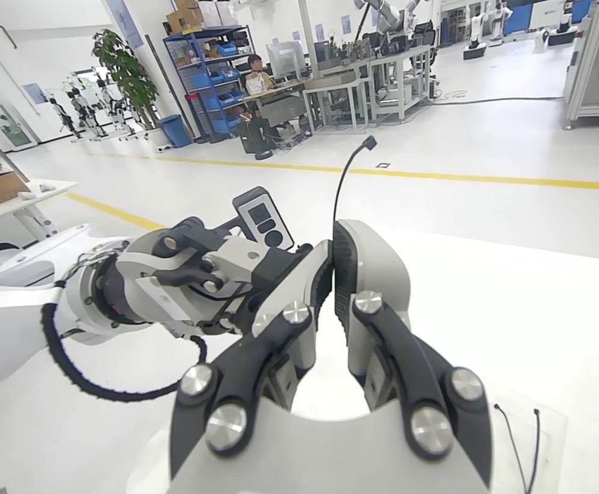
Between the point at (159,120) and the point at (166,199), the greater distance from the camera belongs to the point at (159,120).
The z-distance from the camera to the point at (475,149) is 2.4 m.
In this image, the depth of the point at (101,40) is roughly 4.5 m.
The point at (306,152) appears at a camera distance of 3.4 m.
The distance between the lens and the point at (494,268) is 0.4 m.
